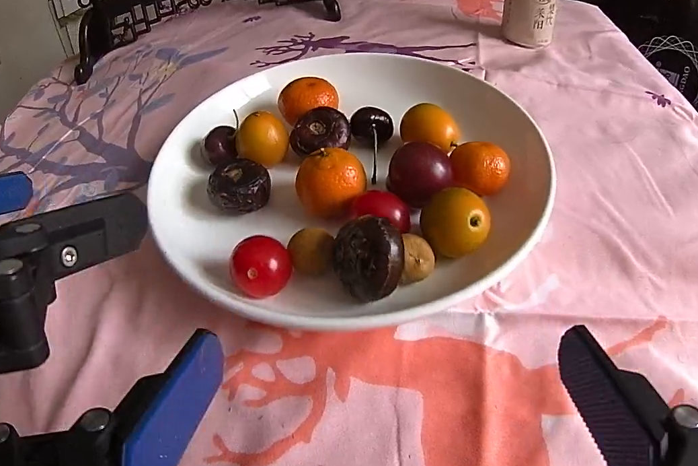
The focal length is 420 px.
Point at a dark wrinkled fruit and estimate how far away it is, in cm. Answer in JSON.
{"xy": [367, 250], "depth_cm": 18.1}
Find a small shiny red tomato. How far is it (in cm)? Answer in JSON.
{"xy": [259, 265], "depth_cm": 18.6}
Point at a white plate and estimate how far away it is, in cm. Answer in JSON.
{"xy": [196, 235], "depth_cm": 22.2}
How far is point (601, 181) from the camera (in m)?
0.27
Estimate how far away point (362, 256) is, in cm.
18.2
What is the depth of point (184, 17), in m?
0.55
